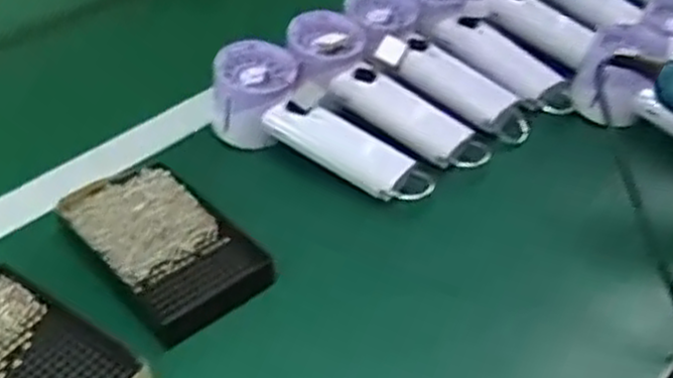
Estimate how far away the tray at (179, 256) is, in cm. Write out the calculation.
Endpoints: (105, 178), (221, 317)
Actual span: about 12.6 cm
Span in pixels = sqrt((221 - 105)^2 + (317 - 178)^2) = 181 px
Focal length: about 800 px
Distance = focal length * actual span / span in pixels = 800 * 12.6 / 181 = 55.7 cm
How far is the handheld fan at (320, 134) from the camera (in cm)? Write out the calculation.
Endpoints: (211, 95), (431, 176)
Actual span: about 18.6 cm
Span in pixels = sqrt((431 - 211)^2 + (176 - 95)^2) = 234 px
Distance = focal length * actual span / span in pixels = 800 * 18.6 / 234 = 63.6 cm
